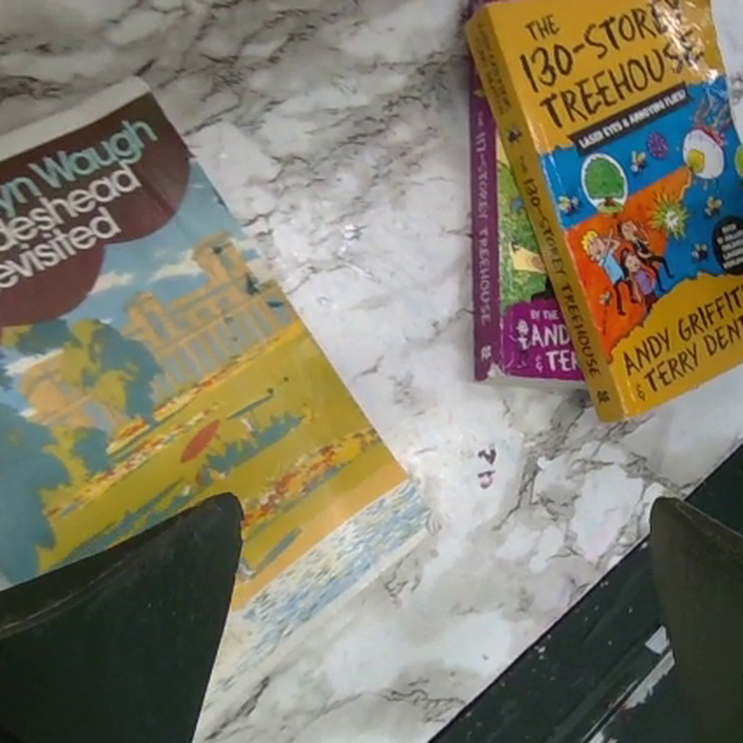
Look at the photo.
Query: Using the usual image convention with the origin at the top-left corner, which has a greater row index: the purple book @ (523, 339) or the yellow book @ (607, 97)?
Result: The purple book
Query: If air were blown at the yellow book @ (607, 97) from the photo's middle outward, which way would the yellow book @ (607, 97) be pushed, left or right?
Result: Right
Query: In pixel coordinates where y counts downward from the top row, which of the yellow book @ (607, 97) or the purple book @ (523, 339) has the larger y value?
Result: The purple book
